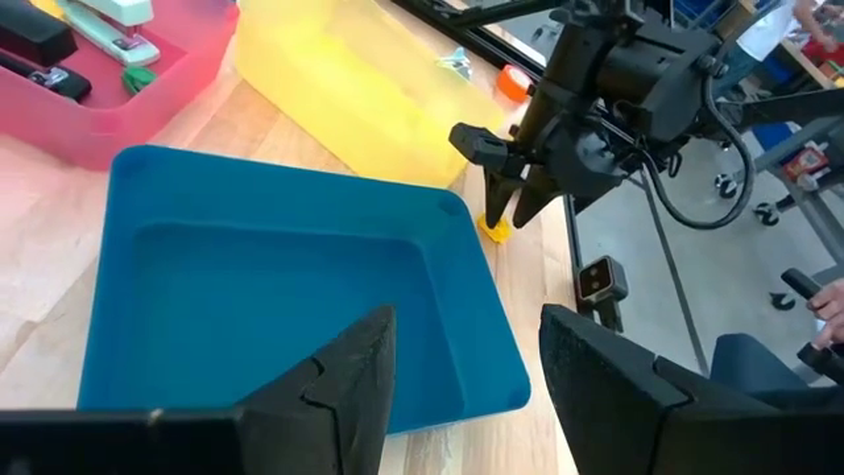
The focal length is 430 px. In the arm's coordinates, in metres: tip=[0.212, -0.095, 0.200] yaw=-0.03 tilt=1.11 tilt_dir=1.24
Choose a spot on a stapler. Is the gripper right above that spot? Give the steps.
Stapler: pixel (107, 20)
Where the gripper would land: (257, 466)
Error right in the image ≈ -0.206 m
Error up in the image ≈ 0.314 m
Image right, in the arm's axes = (cos(yaw), sin(yaw)) = (cos(-0.03), sin(-0.03)) = (1.000, -0.030)
Image up, in the arm's axes = (-sin(yaw), cos(yaw)) = (0.030, 1.000)
Move = error right · image right + error up · image up = -0.206 · (1.000, -0.030) + 0.314 · (0.030, 1.000) = (-0.197, 0.320) m
Target = tip + move = (0.212, -0.095) + (-0.197, 0.320) = (0.015, 0.225) m
Distance to move = √((-0.197)² + 0.320²) = 0.376 m
Lined up (within 0.02 m)? 0.376 ≥ 0.02, so no
